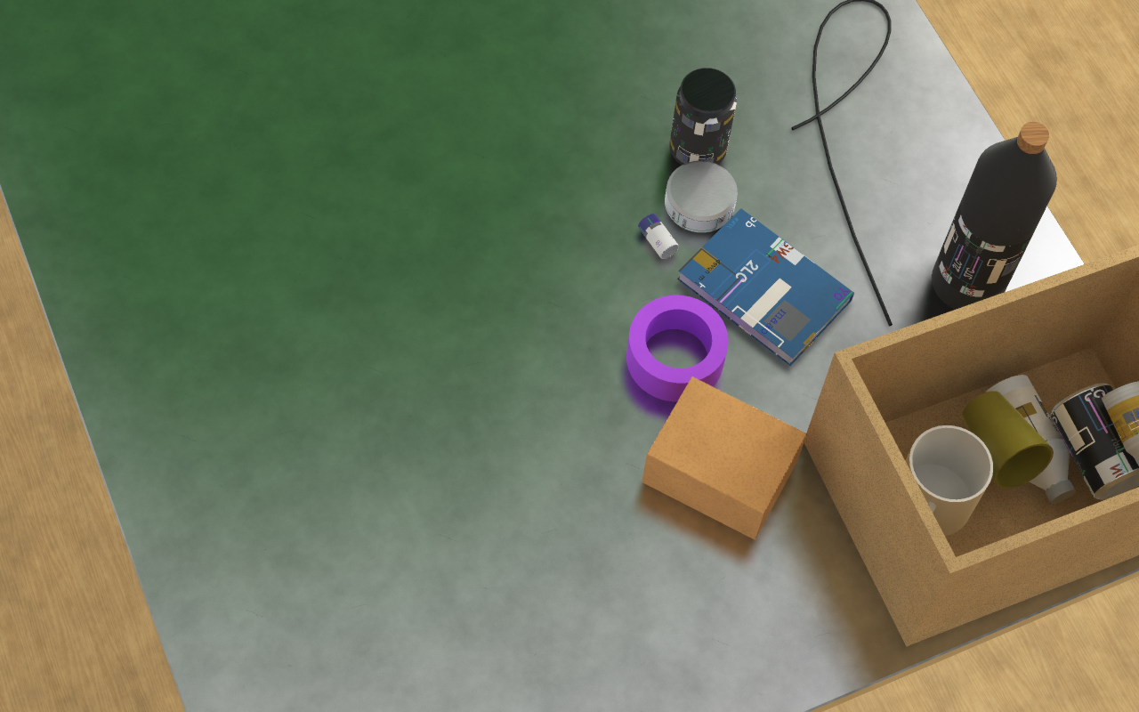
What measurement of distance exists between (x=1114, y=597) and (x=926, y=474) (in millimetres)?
1080

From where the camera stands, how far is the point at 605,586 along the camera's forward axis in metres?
2.06

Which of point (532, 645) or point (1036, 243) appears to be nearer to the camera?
point (532, 645)

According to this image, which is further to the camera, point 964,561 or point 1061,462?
point 1061,462

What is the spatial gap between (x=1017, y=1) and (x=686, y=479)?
6.239 ft

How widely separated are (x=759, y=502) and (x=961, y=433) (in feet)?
0.77

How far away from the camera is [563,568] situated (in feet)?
6.79

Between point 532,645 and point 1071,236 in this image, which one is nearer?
point 532,645

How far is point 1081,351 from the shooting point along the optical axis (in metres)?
2.22

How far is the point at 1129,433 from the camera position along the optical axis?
6.608ft

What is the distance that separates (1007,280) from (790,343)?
261 millimetres

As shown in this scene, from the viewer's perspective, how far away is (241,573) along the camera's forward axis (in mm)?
2055

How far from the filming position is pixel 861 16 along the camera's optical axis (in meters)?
2.43

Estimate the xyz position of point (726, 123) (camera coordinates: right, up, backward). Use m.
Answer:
(0.185, 0.274, -2.235)

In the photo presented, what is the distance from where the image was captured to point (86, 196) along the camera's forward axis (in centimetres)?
226.6

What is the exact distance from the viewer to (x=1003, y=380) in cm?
212.6

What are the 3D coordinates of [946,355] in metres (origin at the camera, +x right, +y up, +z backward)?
(0.408, 0.000, -2.054)
